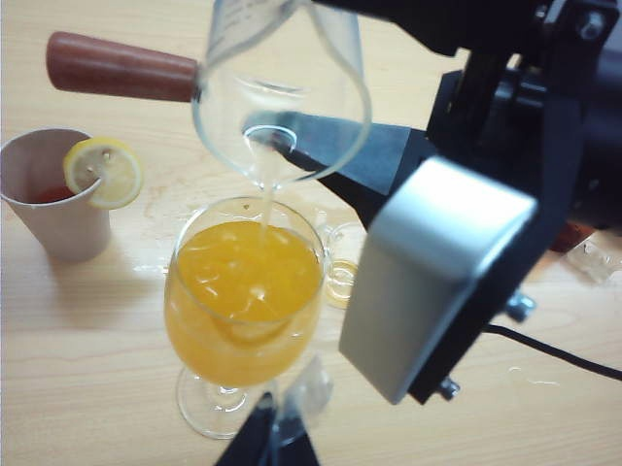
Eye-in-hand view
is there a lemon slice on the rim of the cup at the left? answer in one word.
yes

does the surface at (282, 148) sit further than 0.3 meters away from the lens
nope

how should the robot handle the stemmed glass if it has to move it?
grip it gently and keep it upright, since it's full of liquid and could break or spill.

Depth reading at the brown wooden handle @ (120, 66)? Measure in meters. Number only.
0.142

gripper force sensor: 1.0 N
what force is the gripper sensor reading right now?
the gripper force sensor reads 1.0 N.

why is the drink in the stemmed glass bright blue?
it isn't blue, the drink in that glass is orange-yellow.

